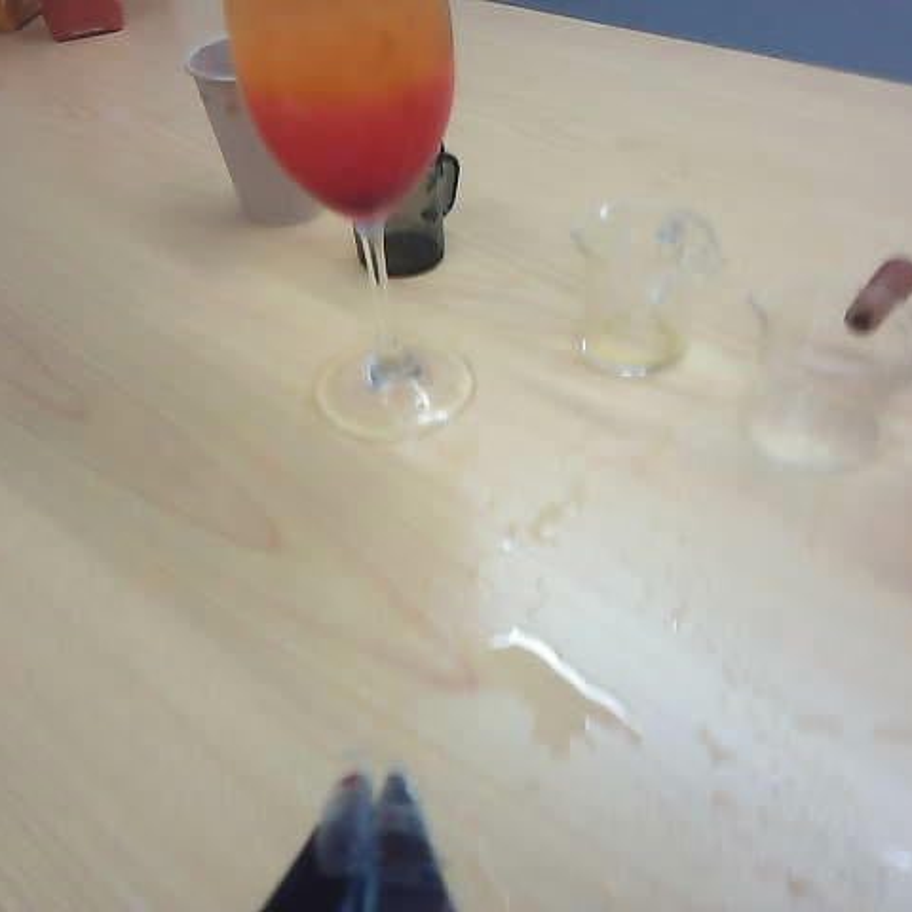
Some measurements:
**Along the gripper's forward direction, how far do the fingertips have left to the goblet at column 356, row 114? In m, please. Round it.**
About 0.24 m.

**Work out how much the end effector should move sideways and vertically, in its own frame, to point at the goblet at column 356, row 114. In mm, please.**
Left 30 mm, up 28 mm.

